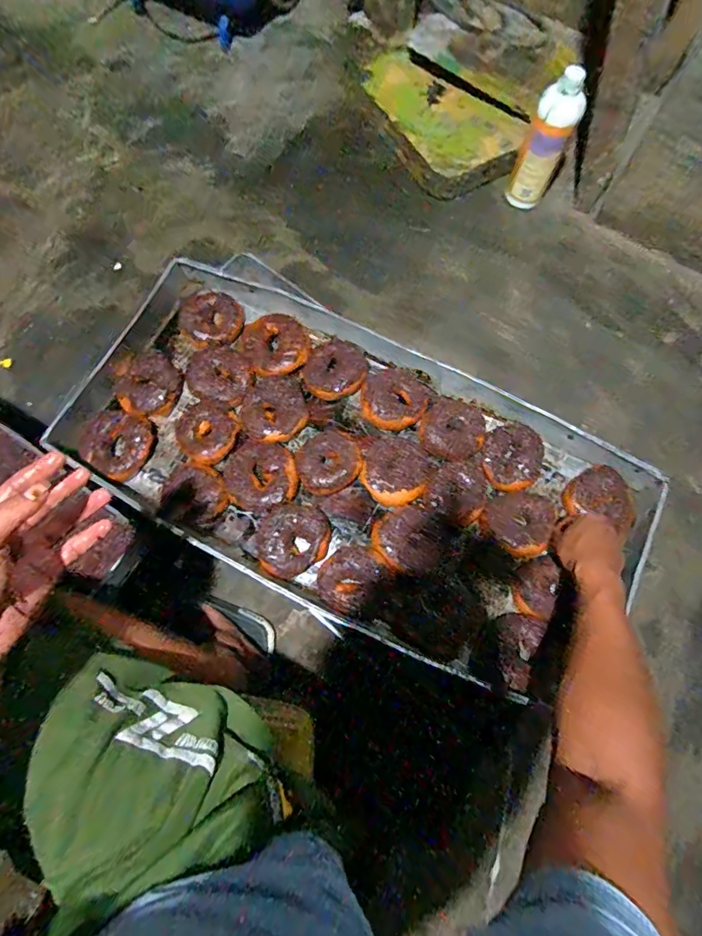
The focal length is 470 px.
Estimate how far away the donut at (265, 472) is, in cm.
67.6
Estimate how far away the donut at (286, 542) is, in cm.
65.9
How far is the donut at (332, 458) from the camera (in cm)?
69.2
